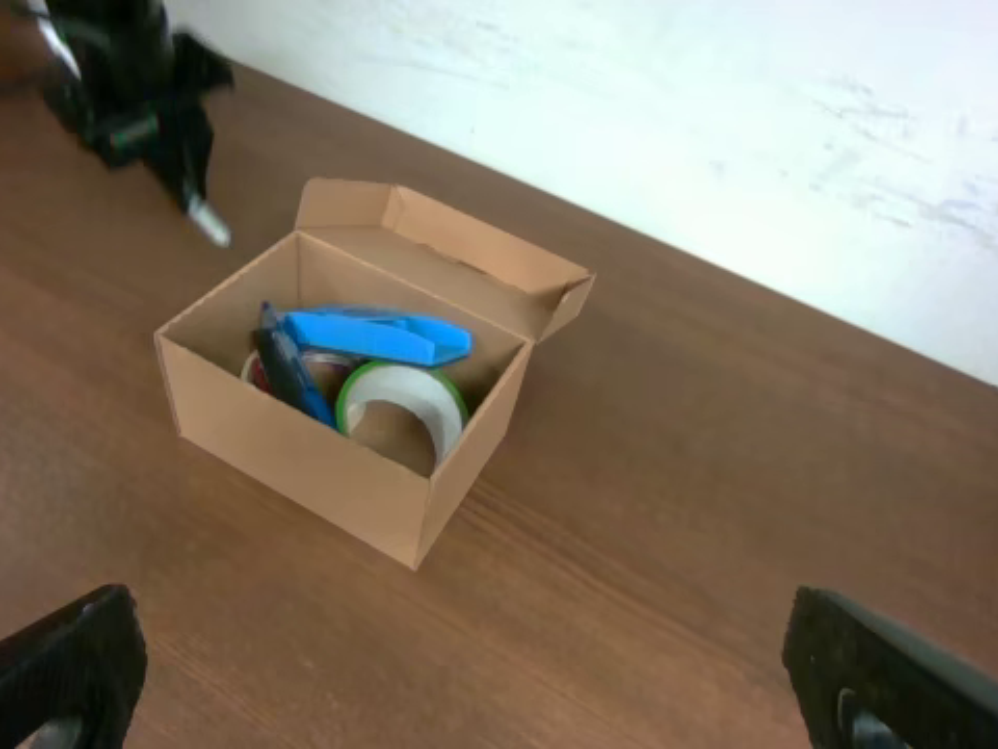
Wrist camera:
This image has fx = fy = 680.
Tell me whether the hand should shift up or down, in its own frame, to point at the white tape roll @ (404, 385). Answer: down
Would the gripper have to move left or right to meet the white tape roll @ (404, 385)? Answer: left
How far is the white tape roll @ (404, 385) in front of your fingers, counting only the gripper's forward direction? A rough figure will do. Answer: about 0.34 metres
